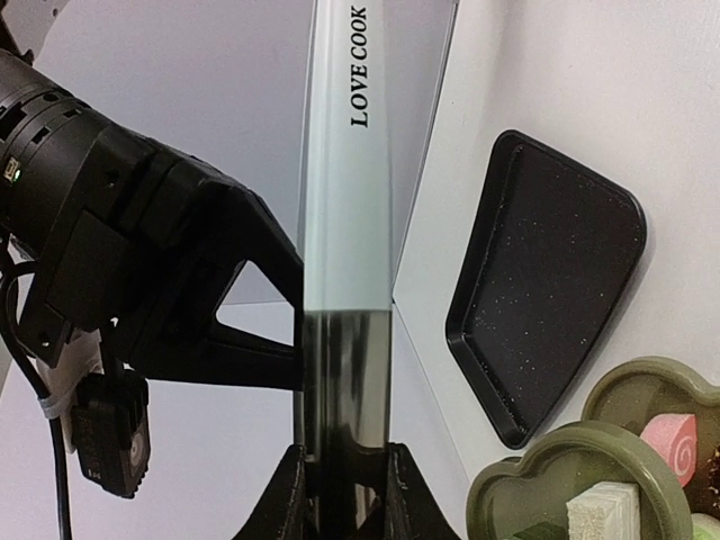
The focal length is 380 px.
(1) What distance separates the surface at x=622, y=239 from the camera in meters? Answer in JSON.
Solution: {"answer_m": 0.283}
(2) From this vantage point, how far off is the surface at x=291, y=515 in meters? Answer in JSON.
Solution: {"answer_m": 0.063}
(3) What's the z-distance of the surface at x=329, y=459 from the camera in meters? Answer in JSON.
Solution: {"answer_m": 0.077}
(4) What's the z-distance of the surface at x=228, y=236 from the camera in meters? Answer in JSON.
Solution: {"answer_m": 0.103}
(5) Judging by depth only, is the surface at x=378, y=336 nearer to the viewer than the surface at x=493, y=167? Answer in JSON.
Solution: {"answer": true}
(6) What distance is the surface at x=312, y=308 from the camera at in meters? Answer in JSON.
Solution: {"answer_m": 0.078}
